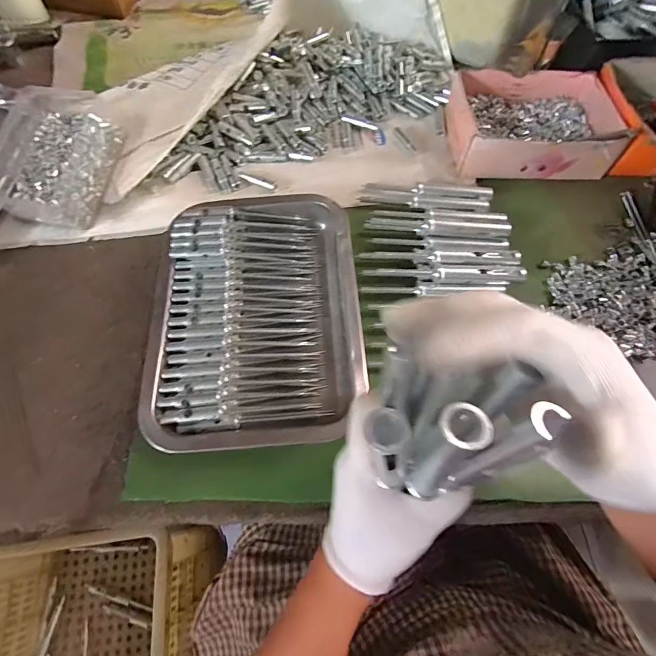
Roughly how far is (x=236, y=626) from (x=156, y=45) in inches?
30.68

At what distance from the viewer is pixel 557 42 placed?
48.4 cm

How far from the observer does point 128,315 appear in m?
0.388

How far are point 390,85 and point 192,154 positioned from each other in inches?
11.07

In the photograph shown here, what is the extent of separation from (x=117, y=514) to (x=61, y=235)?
319 mm

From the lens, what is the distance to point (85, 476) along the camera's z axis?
31.7 cm

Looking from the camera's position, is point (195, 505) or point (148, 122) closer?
point (195, 505)

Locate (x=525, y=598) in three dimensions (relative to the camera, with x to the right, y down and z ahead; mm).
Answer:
(199, 273, 374)

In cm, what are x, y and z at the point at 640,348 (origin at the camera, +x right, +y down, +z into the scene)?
(29.6, 2.0, 35.1)

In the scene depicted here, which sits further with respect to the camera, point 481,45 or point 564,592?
point 481,45

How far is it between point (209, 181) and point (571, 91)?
1.543 feet

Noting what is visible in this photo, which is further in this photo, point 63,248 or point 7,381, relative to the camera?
point 63,248

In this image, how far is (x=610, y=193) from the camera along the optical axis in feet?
1.443

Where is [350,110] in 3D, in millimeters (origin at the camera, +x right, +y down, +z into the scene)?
(31, -299, 510)

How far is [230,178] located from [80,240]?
18.6cm

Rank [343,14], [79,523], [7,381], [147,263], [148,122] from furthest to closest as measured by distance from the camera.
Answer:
[343,14], [148,122], [147,263], [7,381], [79,523]

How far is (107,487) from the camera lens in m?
0.312

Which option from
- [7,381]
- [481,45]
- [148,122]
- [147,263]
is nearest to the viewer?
[7,381]

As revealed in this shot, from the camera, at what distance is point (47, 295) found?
38.9 cm

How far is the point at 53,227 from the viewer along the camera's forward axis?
0.435 metres

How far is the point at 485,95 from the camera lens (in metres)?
0.480

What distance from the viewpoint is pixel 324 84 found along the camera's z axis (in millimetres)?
512

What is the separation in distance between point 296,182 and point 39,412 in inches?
13.93
